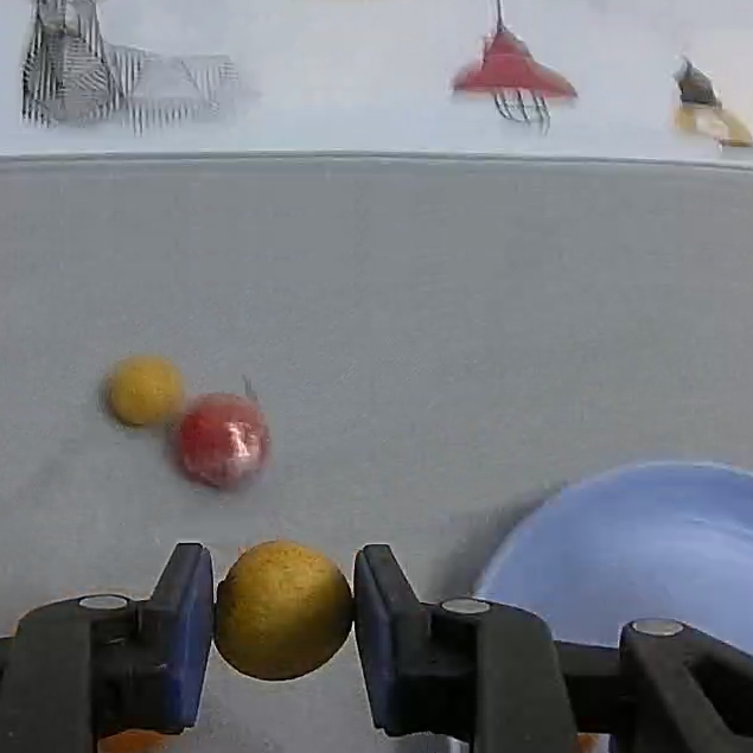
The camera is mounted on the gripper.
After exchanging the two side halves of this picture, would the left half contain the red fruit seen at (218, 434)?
no
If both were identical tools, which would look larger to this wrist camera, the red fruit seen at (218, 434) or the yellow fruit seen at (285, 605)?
the yellow fruit
